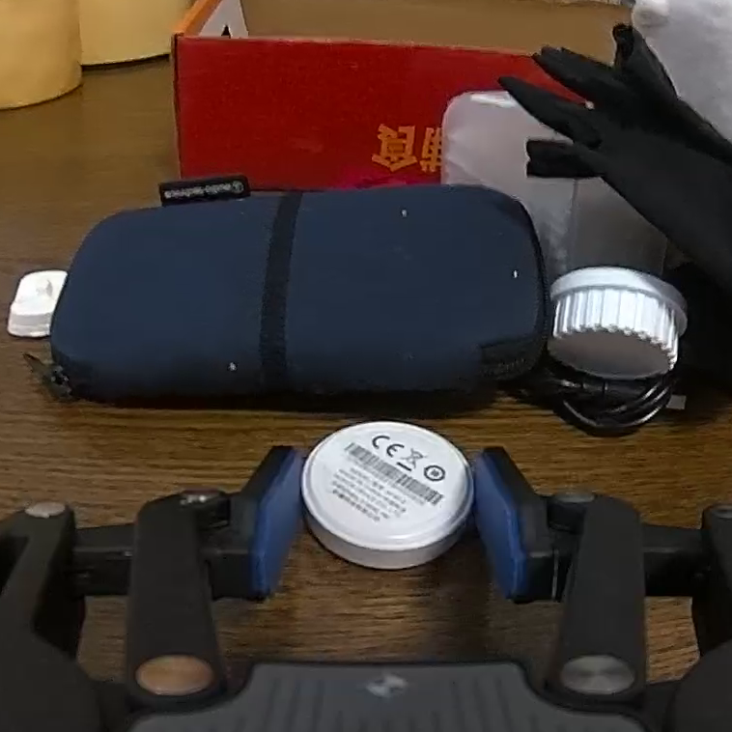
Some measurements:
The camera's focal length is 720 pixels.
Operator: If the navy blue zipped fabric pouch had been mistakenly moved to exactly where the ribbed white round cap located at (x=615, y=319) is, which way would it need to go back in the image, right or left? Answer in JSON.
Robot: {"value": "left"}
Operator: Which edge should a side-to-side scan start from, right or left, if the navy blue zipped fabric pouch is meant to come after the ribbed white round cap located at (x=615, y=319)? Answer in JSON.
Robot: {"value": "right"}
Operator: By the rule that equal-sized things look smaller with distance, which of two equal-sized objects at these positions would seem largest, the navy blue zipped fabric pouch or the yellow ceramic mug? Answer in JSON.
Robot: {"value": "the navy blue zipped fabric pouch"}
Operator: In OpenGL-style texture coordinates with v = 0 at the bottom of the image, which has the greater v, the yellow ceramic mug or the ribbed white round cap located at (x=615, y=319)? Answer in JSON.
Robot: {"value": "the yellow ceramic mug"}
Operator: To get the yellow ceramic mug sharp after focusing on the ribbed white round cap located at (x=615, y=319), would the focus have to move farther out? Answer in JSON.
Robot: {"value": "yes"}
